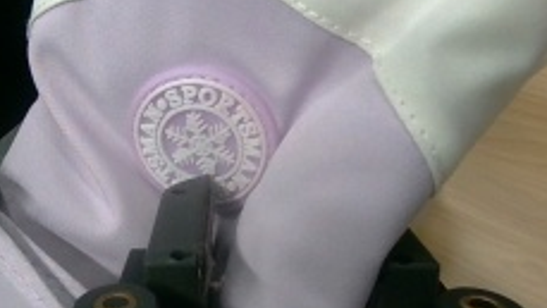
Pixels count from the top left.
the round snowflake badge major axis length (inches)	0.9
the round snowflake badge measured width (inches)	0.6
the round snowflake badge depth (inches)	3.5
